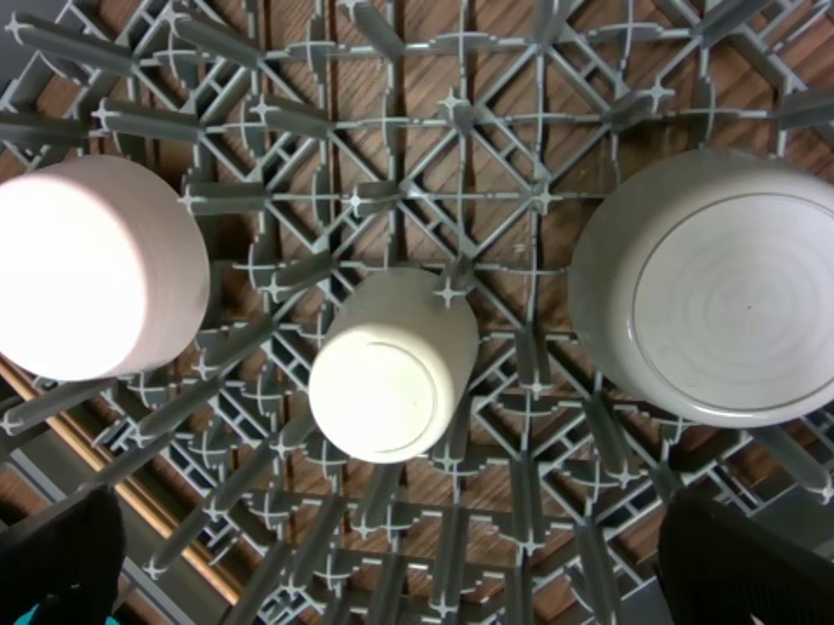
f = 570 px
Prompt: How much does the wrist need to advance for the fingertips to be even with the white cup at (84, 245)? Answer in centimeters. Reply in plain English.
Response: 17 cm more.

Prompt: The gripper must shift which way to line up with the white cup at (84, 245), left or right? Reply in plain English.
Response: Should be left.

